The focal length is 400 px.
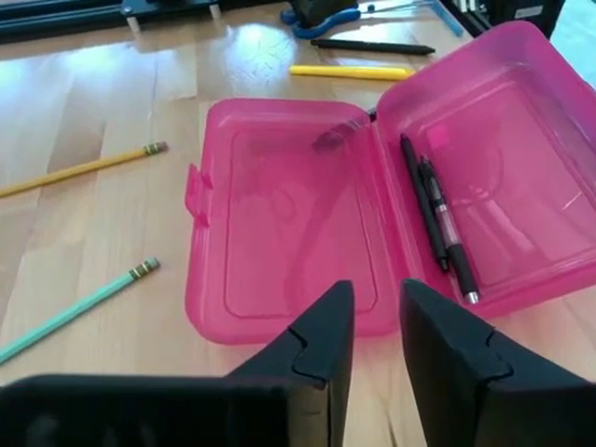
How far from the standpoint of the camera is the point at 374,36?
1.620ft

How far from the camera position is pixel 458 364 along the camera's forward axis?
60 millimetres

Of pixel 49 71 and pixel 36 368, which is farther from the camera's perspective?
pixel 49 71

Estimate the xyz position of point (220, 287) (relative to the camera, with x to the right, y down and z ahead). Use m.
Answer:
(-0.055, 0.046, 0.292)

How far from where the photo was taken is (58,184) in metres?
0.39

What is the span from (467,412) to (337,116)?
1.120 ft

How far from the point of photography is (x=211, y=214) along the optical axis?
33.3 cm

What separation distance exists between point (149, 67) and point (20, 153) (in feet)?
0.57

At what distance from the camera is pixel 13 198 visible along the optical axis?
37.9 cm

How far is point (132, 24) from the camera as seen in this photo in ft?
1.81

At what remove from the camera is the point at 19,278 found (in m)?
0.32

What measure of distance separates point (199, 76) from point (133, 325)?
1.019 feet

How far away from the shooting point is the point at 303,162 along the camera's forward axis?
36.5cm

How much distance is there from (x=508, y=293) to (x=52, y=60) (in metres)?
0.59

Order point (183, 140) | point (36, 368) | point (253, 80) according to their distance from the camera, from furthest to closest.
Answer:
point (253, 80) > point (183, 140) > point (36, 368)

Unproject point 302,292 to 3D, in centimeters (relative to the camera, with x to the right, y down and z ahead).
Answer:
(0.4, 4.8, 28.3)

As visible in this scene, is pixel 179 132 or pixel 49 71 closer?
pixel 179 132

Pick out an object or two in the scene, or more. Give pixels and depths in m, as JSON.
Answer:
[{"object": "black pen", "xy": [437, 226], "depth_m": 0.290}]
